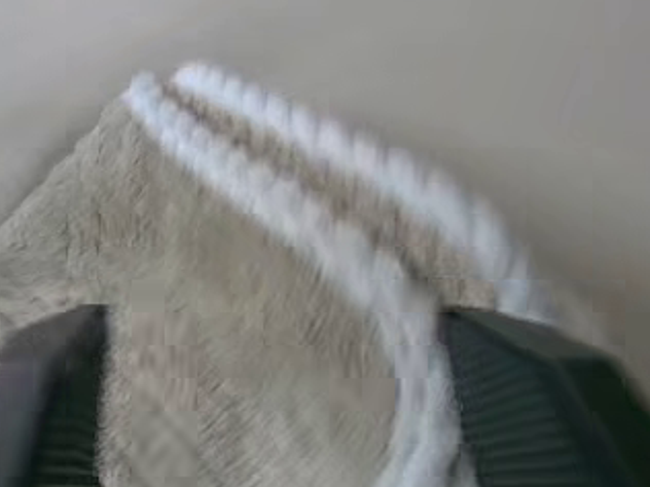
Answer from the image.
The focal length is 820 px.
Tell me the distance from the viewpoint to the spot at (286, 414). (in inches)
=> 6.5 inches
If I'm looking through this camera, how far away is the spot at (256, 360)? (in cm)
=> 17.7 centimeters
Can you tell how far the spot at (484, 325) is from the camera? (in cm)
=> 9.8 centimeters
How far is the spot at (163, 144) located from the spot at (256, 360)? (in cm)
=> 8.6 centimeters
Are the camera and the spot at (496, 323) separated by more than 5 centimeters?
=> yes
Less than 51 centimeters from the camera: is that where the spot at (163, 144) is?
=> yes
